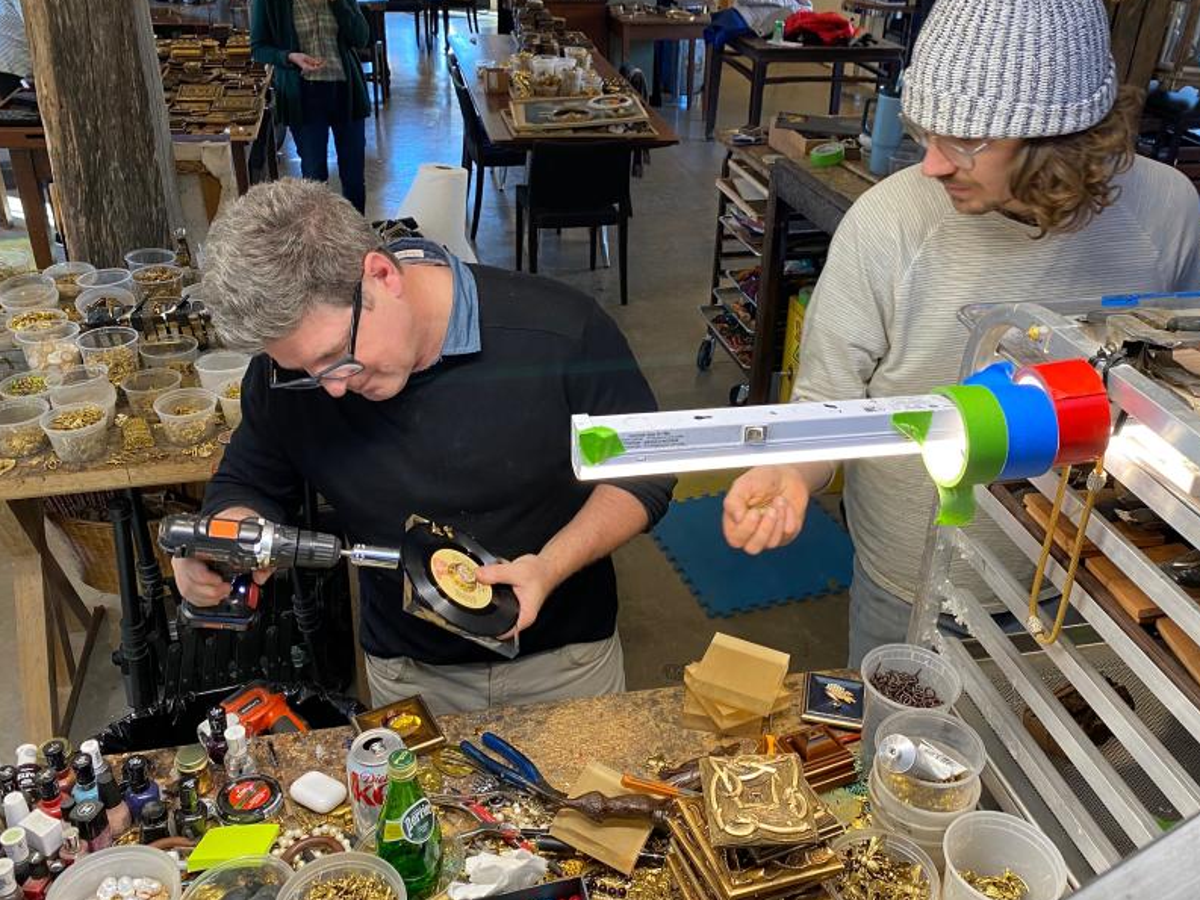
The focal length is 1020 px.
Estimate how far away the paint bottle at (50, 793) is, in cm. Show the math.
Edge pixels: (48, 769), (49, 816)
True size ≈ 7.1 cm
Apparent size = √((49 − 48)² + (816 − 769)²) = 47 px
Depth = focal length × true size / apparent size = 1020 × 7.1 / 47 = 154.1 cm
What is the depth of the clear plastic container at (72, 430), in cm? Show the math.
Edge pixels: (42, 426), (111, 426)
True size ≈ 18.5 cm
Apparent size = 111 − 42 = 69 px
Depth = focal length × true size / apparent size = 1020 × 18.5 / 69 = 273.5 cm
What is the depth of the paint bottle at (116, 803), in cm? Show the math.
Edge pixels: (106, 768), (122, 835)
True size ≈ 10.9 cm
Apparent size = √((122 − 106)² + (835 − 768)²) = 69 px
Depth = focal length × true size / apparent size = 1020 × 10.9 / 69 = 161.1 cm
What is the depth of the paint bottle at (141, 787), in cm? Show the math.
Edge pixels: (139, 754), (133, 820)
True size ≈ 10.5 cm
Apparent size = √((139 − 133)² + (820 − 754)²) = 66 px
Depth = focal length × true size / apparent size = 1020 × 10.5 / 66 = 162.3 cm
